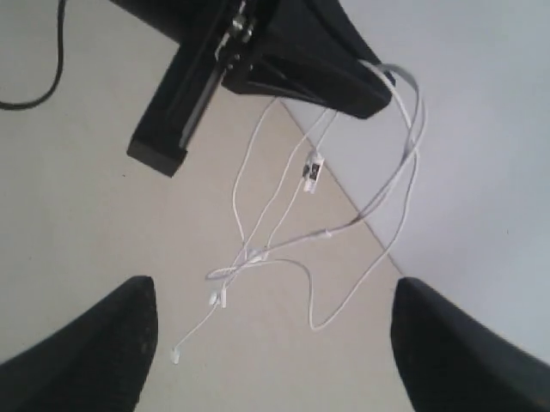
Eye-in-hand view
sensor-to-surface at [112, 322] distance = 9.0 centimetres
greater camera distance (the surface at [362, 171], the surface at [457, 58]) = The surface at [362, 171]
the surface at [166, 295] z distance from camera = 46.7 centimetres
viewer distance to the surface at [140, 224] = 51.2 centimetres
the surface at [314, 187] distance from lens = 66.2 centimetres
the surface at [257, 373] camera range = 44.8 centimetres
